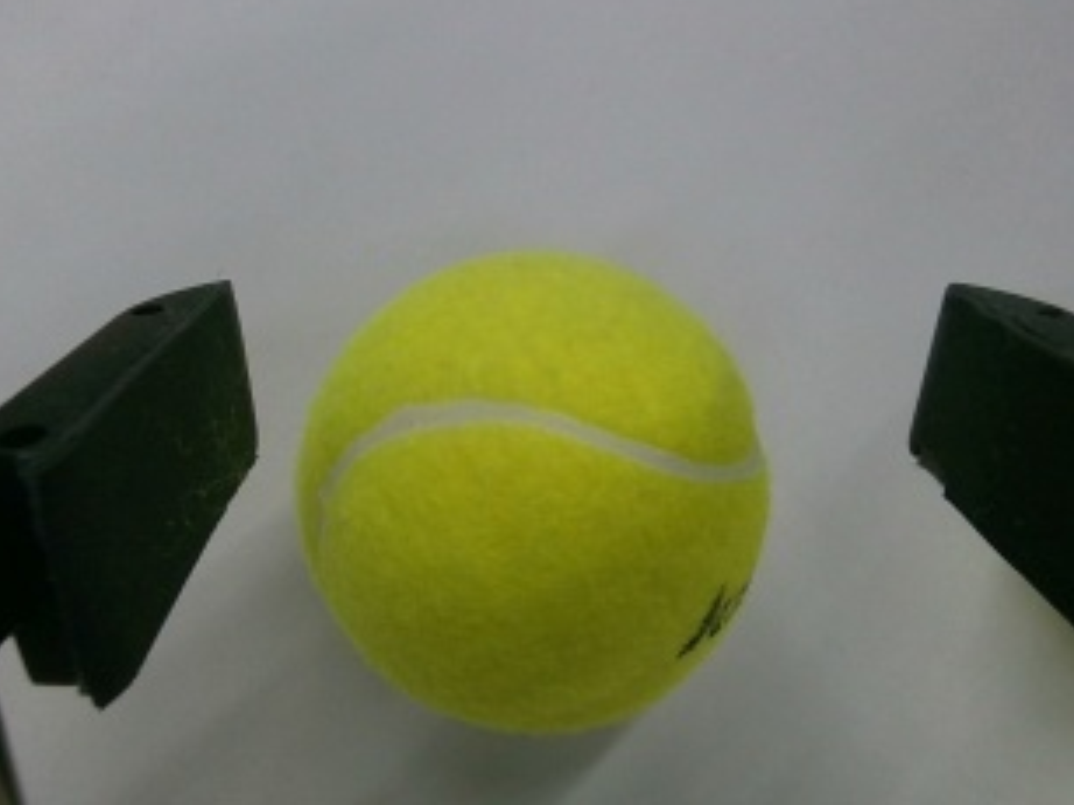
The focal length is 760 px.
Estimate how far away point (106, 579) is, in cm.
6.8
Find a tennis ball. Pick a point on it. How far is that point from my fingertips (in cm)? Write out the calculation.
Where the fingertips would meet: pixel (568, 352), depth ~ 10.8 cm
Tennis ball: pixel (533, 491), depth ~ 8.1 cm
Forward = object depth - fingertip depth = 8.1 - 10.8 = -2.7 cm
Right of the fingertips ~ -0.5 cm
Down from the fingertips ~ 1.6 cm
Total distance = sqrt(forward**2 + right**2 + down**2) = sqrt((-2.7)**2 + (-0.5)**2 + 1.6**2) = 3.2 cm
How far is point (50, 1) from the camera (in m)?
0.167
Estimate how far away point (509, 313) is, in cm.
8.8
